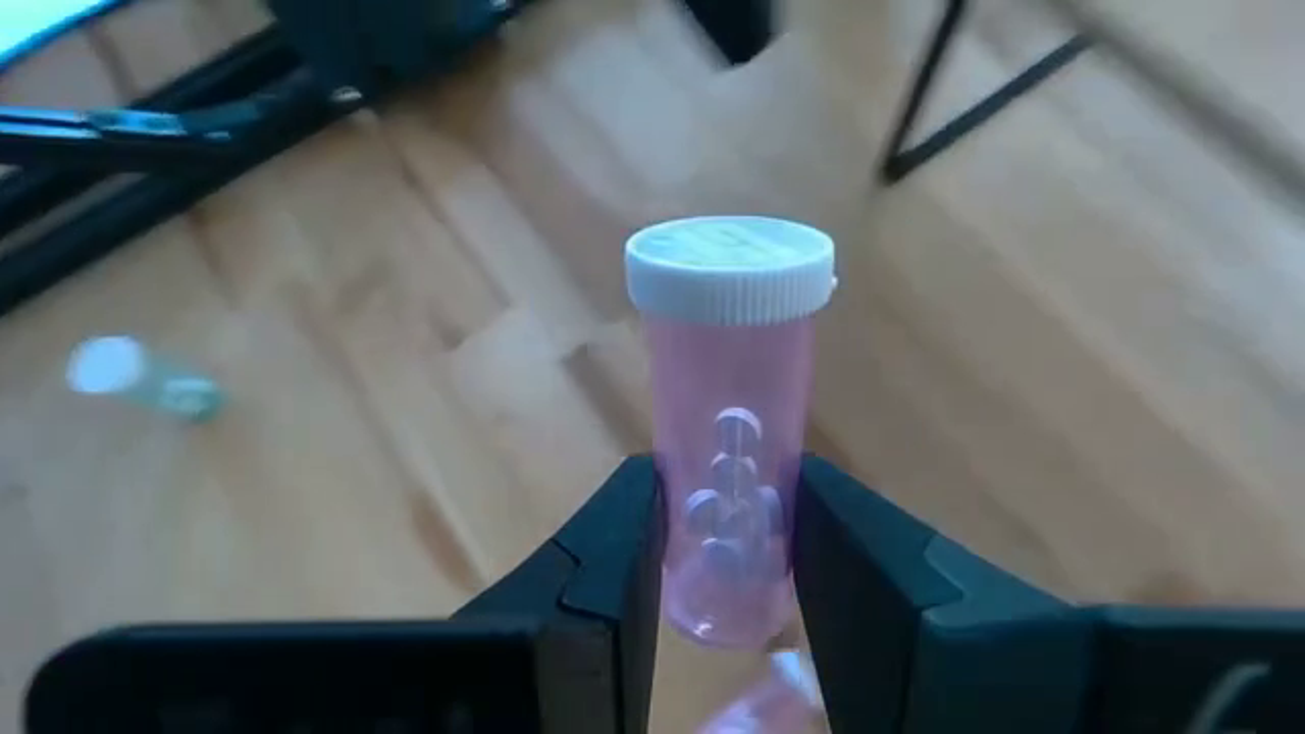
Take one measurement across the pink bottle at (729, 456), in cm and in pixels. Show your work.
Real size ≈ 6.5 cm
Endpoints: (729, 217), (729, 645)
Size in the image = 645 - 217 = 428 px
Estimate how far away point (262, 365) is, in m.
0.350
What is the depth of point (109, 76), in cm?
42.6
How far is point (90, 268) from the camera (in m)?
0.377
